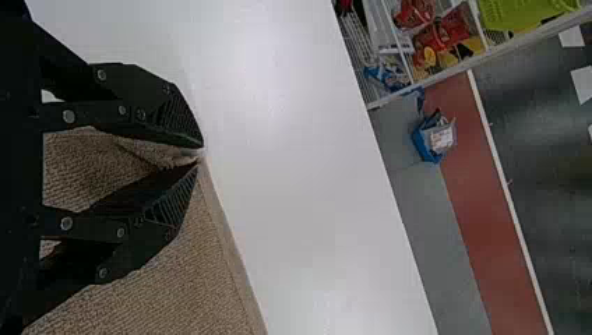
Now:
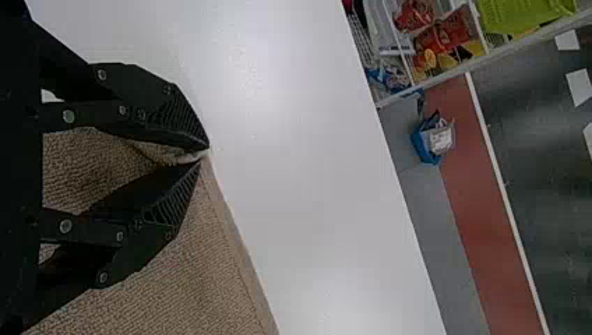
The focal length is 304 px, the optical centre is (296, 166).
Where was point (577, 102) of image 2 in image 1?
[582, 99]
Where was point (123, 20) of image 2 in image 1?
[91, 18]
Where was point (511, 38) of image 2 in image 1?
[512, 35]
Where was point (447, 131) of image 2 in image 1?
[448, 130]
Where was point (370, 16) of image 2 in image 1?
[370, 14]
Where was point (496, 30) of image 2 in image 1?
[496, 27]
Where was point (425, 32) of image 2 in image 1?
[424, 30]
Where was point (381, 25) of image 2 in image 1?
[381, 23]
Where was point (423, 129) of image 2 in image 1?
[424, 127]
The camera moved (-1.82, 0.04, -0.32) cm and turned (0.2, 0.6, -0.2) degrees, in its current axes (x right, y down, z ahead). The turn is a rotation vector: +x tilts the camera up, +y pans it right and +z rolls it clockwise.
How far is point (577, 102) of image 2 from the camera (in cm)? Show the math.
Match in image 1: (582, 99)
Lens distortion: small
Corrected for the turn = (582, 99) rotated by (-0.2, -0.6, 0.2) degrees = (576, 102)
Disparity in x = 576 − 577 = -1 px, too small to triangulate
Depth ≈ 373.1 cm
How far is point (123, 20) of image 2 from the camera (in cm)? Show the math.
Match in image 1: (91, 18)
Lens distortion: small
Corrected for the turn = (91, 18) rotated by (-0.2, -0.6, 0.2) degrees = (87, 18)
Disparity in x = 87 − 123 = -36 px
Pixels from centre = 87 − 296 = -209 px
Depth = (focal length × move right − pixels from centre × move ahead) ÷ disparity = (304 × (-1.82) − (-209) × (-0.32)) ÷ (-36) = (-553.28 − 66.88) ÷ (-36) = -620.16 ÷ (-36) = 17.2 cm
